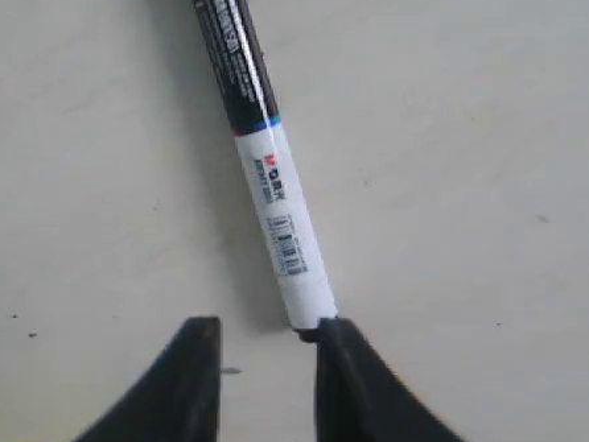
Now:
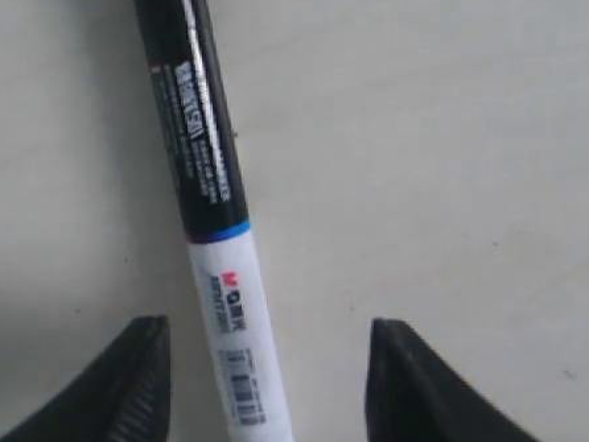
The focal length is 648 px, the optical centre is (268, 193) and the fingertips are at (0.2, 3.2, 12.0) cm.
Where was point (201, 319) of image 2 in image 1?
[250, 195]
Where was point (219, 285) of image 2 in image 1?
[262, 166]
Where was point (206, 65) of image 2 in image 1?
out of view
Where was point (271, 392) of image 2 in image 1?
[309, 248]
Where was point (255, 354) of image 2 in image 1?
[295, 218]
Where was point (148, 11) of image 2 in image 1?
out of view
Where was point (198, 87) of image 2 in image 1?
[232, 13]
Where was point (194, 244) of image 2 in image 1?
[239, 136]
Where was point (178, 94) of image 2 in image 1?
[218, 20]
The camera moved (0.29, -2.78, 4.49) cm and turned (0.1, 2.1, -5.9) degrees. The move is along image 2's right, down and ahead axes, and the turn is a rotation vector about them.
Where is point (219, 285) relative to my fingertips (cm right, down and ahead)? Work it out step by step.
Match in image 1: (262, 166)
Lens distortion: small
With the camera's turn undone = (262, 166) rotated by (-0.1, -2.1, 5.9) degrees = (241, 165)
Disparity in y = 165 - 285 = -120 px
Pixels from centre = 165 - 193 = -28 px
Depth = (focal length × move down - pixels from centre × move ahead) / disparity = (648 × (-2.78) - (-28) × 4.49) / (-120) = (-1801.44 - (-125.72)) / (-120) = -1675.72 / (-120) = 14.0 cm
Right of the camera = (x - centre x) × depth / focal length = (219 - 268) × 14.0 / 648 = -1.1 cm
Down from the camera = (y - centre y) × depth / focal length = (285 - 193) × 14.0 / 648 = 2.0 cm
From the fingertips = (right, down, depth) - fingertips = (-1.1, 2.0, 14.0) - (0.2, 3.2, 12.0) = (-1.3, -1.2, 2.0) cm
Would the fingertips close on that exact spot? no
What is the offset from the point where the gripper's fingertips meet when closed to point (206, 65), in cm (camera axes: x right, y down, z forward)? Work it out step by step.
Match in image 1: out of view, so can't triangulate
Depth by eye ≈ 12.9 cm
Right of the camera = (x - centre x) × depth / focal length = (206 - 268) × 12.9 / 648 = -1.2 cm
Down from the camera = (y - centre y) × depth / focal length = (65 - 193) × 12.9 / 648 = -2.5 cm
From the fingertips = (right, down, depth) - fingertips = (-1.2, -2.5, 12.9) - (0.2, 3.2, 12.0) = (-1.4, -5.7, 0.9) cm
Would the fingertips close on that exact spot? no
